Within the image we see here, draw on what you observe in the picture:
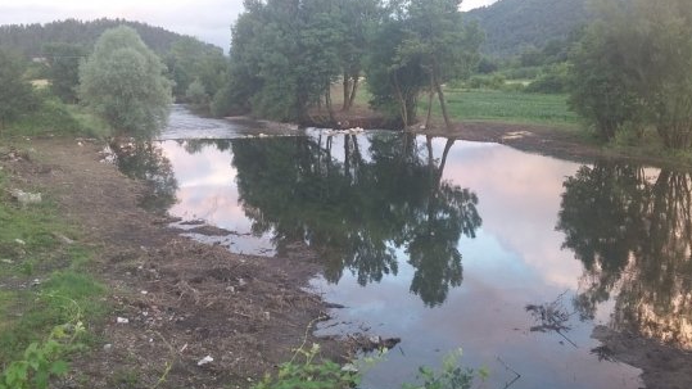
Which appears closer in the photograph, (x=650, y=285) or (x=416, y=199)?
(x=650, y=285)

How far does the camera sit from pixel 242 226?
68.8 ft

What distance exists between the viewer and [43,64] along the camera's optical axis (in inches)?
3119

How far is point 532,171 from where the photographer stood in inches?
1228

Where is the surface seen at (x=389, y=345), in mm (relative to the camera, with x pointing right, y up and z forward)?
(876, -3033, 11626)

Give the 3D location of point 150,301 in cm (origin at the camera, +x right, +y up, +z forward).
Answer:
(-388, -212, 1169)

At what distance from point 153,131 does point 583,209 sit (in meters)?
30.2

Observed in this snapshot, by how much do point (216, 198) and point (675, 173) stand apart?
22.4 m

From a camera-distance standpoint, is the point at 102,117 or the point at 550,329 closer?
the point at 550,329

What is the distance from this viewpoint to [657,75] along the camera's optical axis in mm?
30921

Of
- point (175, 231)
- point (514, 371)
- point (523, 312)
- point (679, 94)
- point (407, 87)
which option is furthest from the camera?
point (407, 87)

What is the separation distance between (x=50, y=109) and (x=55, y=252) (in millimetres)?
33124

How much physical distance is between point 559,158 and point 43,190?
2769 cm

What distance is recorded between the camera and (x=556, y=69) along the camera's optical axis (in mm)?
70368

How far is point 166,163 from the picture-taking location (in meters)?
36.2

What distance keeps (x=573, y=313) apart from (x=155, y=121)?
34.8 m

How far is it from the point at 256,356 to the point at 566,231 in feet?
43.5

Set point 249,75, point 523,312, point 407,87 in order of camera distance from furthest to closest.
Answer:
point 249,75 → point 407,87 → point 523,312

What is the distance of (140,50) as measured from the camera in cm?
4336

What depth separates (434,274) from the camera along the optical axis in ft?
52.9

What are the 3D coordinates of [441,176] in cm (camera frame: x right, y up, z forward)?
(506, 96, 3080)

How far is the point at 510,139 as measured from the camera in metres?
42.4
